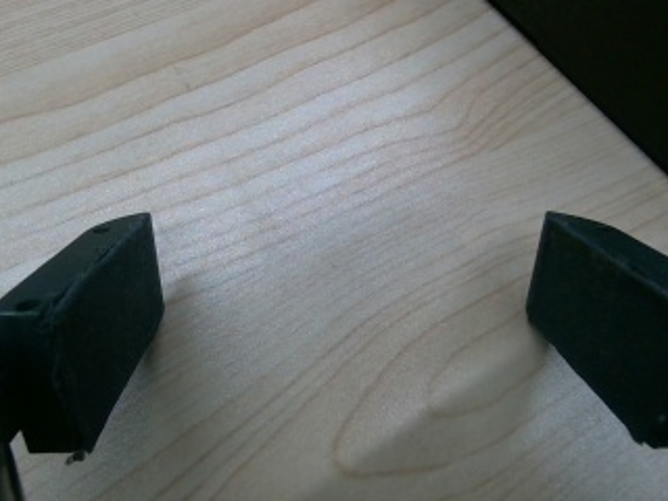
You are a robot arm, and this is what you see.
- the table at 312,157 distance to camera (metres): 0.117
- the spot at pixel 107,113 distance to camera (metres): 0.119
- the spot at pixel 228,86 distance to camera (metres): 0.125
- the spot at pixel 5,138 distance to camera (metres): 0.114
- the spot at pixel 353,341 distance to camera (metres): 0.098
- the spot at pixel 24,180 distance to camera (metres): 0.110
